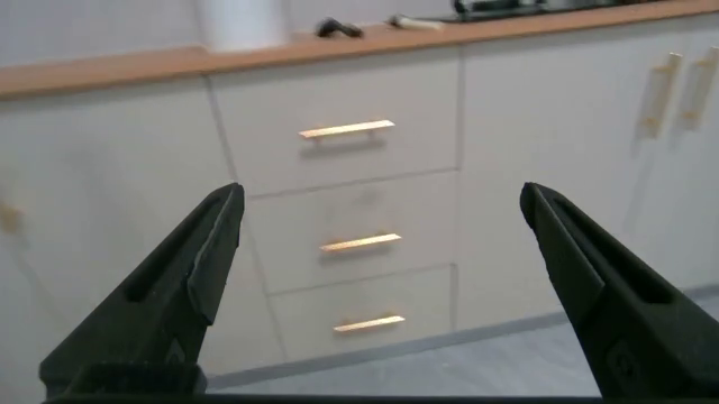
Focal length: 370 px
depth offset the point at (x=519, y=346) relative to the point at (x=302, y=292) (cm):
20.7
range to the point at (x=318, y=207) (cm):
63.6
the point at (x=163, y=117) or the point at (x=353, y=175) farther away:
point at (x=353, y=175)
